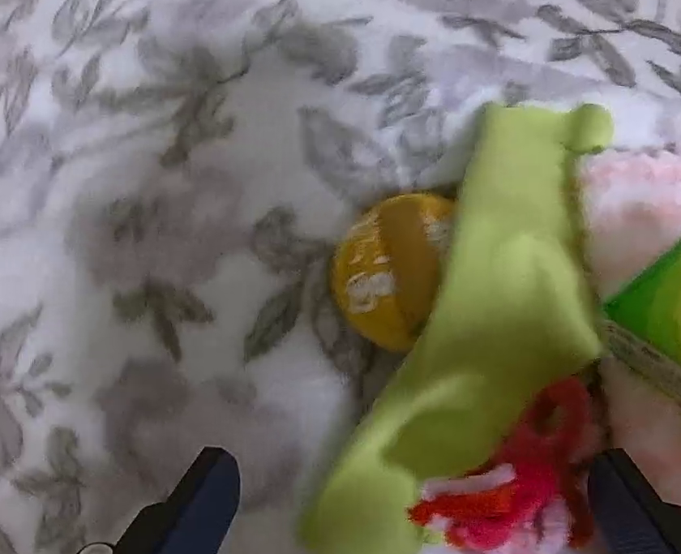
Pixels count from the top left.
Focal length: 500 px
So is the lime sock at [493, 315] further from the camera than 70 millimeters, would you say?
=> Yes
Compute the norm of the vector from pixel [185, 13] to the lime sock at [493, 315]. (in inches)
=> Roughly 8.3 inches
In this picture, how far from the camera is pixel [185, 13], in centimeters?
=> Roughly 21.9 centimeters
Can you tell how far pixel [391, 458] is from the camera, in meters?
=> Roughly 0.122 meters
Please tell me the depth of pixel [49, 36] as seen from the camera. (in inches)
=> Roughly 9.0 inches
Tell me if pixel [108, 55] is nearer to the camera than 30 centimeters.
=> Yes
